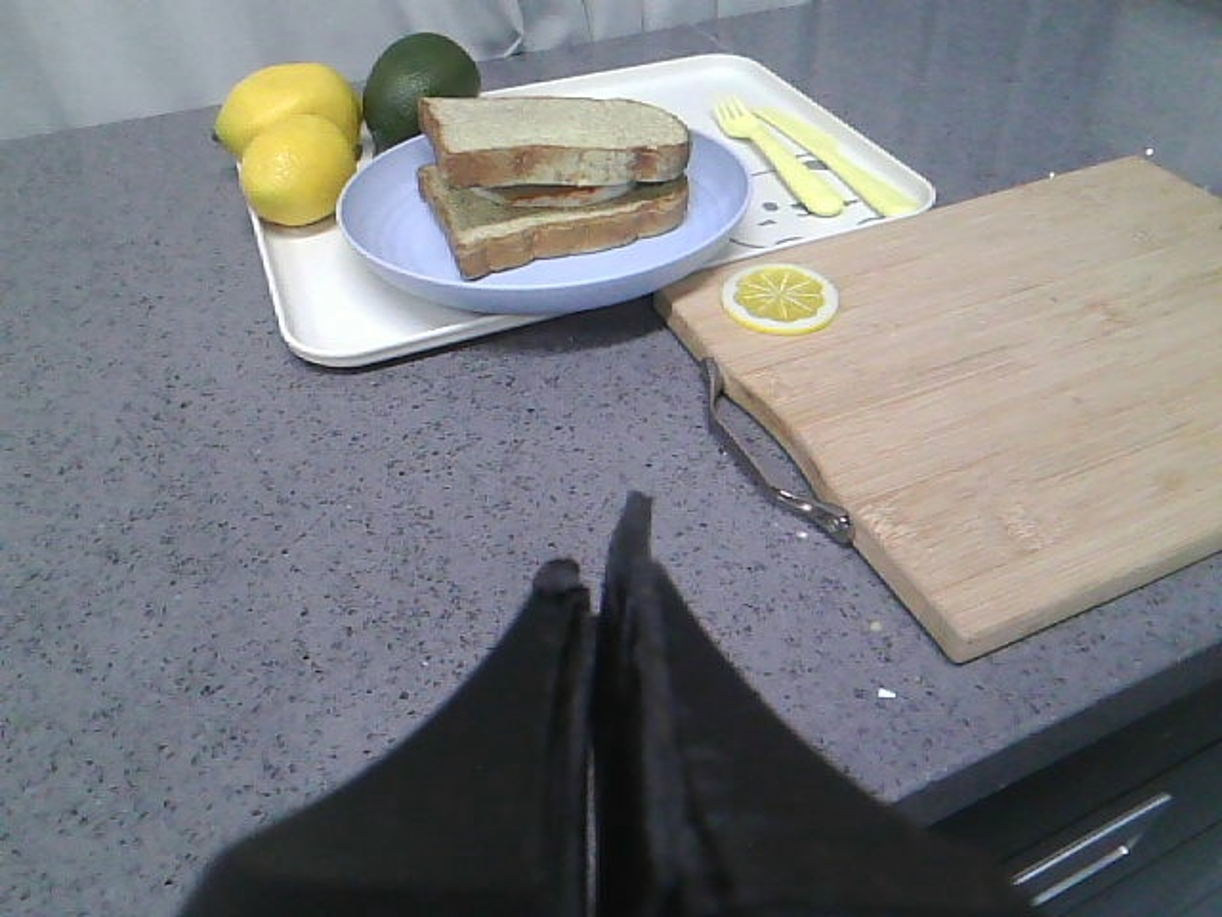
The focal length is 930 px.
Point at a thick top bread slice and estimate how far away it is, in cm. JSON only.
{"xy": [527, 138], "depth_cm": 47.5}
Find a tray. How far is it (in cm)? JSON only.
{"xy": [340, 316], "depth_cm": 48.3}
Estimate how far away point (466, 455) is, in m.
0.409
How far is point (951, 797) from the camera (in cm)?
30.8
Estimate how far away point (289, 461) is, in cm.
40.9
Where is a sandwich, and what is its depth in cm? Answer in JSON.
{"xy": [537, 176], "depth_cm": 47.1}
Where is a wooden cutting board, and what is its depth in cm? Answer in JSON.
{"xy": [1003, 405], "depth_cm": 40.4}
